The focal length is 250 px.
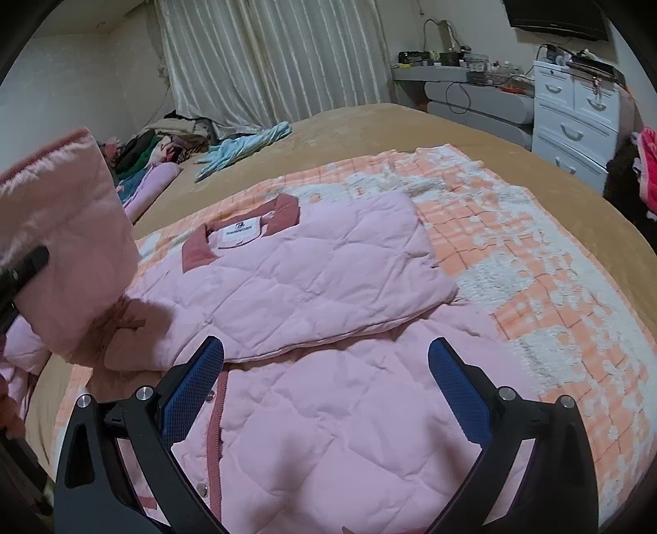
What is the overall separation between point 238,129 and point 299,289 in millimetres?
2547

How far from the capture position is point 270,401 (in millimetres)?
194

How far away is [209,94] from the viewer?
190.5cm

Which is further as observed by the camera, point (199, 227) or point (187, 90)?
point (187, 90)

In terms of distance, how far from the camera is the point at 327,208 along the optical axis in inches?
16.14

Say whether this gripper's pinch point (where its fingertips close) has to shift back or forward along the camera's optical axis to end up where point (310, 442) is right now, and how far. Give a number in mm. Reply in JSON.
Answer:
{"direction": "forward", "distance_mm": 31}

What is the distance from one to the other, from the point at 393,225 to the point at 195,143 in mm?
2301

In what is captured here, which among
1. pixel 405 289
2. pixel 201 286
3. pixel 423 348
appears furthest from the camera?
pixel 201 286

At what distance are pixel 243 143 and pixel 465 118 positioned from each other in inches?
58.19

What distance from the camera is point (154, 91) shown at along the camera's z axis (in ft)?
5.656

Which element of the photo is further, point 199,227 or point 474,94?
point 474,94

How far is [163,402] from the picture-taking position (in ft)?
0.200

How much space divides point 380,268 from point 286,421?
6.59 inches

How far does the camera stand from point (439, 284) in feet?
0.748

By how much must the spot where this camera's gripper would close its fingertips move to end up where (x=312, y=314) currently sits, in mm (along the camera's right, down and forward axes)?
(-14, 5, 100)

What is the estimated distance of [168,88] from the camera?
175.0 centimetres

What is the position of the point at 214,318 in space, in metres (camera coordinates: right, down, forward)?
(-0.120, 0.052, 0.246)

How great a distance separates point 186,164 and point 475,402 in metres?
1.860

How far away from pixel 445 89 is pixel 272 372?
83.72 inches

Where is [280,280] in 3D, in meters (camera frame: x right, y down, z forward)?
(-0.050, 0.012, 0.268)

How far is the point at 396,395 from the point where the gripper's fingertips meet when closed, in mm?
93

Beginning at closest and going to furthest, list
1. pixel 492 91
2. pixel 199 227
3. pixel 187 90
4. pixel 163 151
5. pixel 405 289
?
1. pixel 405 289
2. pixel 199 227
3. pixel 492 91
4. pixel 163 151
5. pixel 187 90

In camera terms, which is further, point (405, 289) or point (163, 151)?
point (163, 151)

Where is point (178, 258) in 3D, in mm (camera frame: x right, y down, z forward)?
(-287, -22, 427)

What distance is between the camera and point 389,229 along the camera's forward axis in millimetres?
280

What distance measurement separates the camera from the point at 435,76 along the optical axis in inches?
57.85

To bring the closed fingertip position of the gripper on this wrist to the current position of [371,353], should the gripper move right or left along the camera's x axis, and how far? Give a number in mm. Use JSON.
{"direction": "right", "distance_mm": 38}
